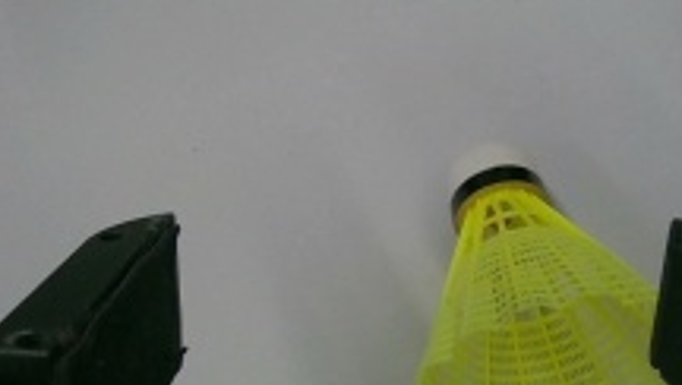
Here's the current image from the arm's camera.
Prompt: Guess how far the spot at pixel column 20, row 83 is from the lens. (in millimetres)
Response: roughly 253 millimetres

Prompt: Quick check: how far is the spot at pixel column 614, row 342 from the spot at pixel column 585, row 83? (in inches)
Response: roughly 3.6 inches

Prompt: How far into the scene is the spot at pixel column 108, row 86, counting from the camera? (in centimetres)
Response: roughly 24.7 centimetres

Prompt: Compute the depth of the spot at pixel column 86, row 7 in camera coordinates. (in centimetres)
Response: roughly 27.1 centimetres

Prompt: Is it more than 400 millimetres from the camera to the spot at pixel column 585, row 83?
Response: no

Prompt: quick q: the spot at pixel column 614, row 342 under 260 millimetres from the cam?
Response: yes

